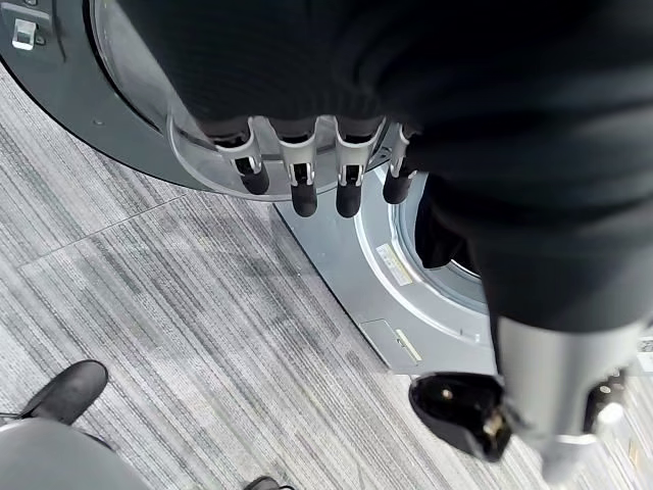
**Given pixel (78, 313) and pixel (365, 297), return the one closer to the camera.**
Pixel (78, 313)

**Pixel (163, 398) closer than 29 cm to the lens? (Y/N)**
N

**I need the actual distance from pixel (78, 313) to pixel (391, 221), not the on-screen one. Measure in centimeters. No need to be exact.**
54 cm

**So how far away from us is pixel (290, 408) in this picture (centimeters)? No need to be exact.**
66 cm

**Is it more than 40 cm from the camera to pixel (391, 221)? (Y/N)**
Y

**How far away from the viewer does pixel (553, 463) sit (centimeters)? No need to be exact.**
9 cm

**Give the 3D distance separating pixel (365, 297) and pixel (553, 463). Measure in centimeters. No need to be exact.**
61 cm

